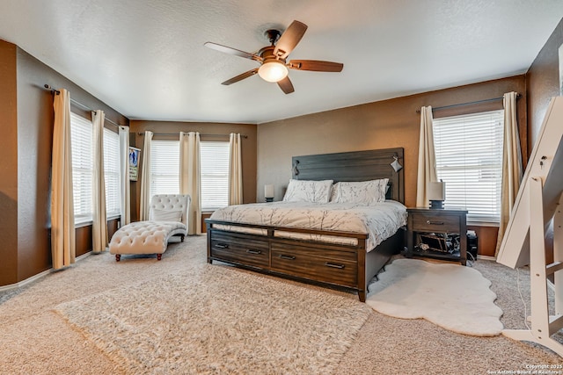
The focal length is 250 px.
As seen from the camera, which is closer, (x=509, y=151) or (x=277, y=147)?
(x=509, y=151)

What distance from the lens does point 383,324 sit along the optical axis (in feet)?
6.17

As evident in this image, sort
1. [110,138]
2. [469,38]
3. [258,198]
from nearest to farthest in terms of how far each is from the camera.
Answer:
1. [469,38]
2. [110,138]
3. [258,198]

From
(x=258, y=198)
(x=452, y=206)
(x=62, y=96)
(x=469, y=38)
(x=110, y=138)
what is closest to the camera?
(x=469, y=38)

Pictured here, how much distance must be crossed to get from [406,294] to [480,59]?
284 centimetres

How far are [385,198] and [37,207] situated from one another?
4.81 metres

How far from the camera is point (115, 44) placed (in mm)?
2627

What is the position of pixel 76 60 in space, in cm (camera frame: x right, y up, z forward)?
(-238, 148, 296)

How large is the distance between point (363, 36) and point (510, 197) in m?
2.86

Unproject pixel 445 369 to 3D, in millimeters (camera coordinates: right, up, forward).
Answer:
(905, -1005, 1405)

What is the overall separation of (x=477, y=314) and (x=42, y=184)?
15.2ft

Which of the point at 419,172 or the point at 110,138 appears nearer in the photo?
the point at 419,172

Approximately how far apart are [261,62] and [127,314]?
8.10 ft

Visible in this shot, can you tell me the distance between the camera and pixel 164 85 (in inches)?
146

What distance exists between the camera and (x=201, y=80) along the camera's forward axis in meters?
3.54

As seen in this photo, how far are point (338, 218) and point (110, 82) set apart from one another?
144 inches

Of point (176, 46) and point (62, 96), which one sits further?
point (62, 96)

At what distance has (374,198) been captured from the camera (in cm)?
394

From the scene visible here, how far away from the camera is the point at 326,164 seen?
4.89 m

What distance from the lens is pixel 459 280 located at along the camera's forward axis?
2.73 meters

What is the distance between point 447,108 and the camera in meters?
3.88

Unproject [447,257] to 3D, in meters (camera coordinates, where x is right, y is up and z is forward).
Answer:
(2.25, -0.96, 3.46)

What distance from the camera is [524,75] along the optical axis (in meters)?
3.39
